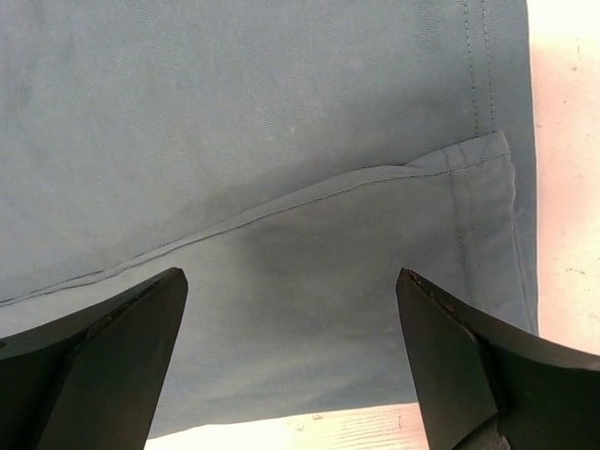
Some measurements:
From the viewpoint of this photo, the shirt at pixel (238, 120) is 176 mm away.
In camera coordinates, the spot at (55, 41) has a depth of 174 mm.
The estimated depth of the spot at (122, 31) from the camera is 168 mm.
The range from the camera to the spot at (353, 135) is 171 mm.
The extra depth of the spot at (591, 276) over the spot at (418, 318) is 59 mm.
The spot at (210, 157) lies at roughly 184 mm from the camera.
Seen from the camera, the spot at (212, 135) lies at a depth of 180 mm.
